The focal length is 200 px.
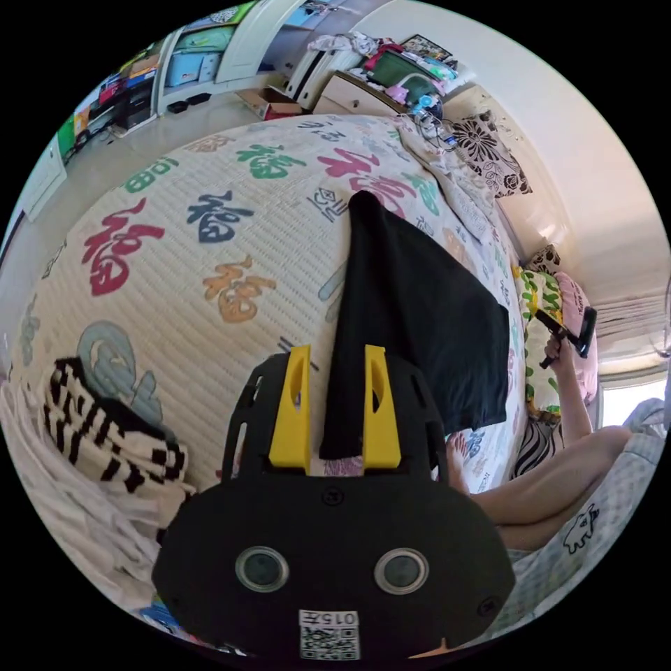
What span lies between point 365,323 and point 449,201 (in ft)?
1.996

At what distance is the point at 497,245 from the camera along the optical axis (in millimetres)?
722

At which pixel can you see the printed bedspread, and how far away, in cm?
(210,231), 17.6 cm

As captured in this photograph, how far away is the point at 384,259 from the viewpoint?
263mm

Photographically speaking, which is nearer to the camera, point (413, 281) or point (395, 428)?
point (395, 428)

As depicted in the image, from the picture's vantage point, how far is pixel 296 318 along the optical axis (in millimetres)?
208

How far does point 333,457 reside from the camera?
0.202 meters

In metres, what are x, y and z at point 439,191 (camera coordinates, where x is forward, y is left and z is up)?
(0.492, -0.347, 0.511)

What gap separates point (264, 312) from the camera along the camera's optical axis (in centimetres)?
19.2

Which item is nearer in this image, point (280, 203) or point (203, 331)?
point (203, 331)

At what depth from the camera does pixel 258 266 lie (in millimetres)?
196

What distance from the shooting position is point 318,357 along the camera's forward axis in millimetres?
214

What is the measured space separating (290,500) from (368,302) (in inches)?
9.17

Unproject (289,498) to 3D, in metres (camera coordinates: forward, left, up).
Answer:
(0.044, 0.014, -0.045)

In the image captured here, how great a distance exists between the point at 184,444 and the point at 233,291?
16.5 centimetres

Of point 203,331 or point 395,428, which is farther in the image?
point 203,331

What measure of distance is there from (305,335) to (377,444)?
15.9 cm

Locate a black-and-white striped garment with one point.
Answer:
[112, 433]

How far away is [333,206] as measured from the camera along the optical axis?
0.259 metres

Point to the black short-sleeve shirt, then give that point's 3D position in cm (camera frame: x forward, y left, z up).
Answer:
[419, 314], at (29.7, -13.2, 4.4)
